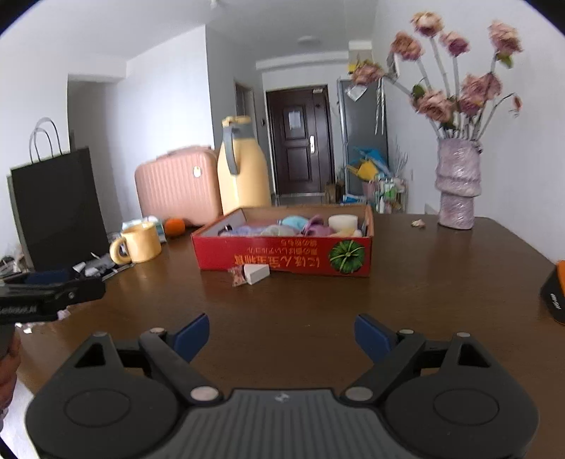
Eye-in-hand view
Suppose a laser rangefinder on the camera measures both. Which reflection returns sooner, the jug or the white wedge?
the white wedge
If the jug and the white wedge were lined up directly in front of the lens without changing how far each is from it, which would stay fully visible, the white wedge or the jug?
the white wedge
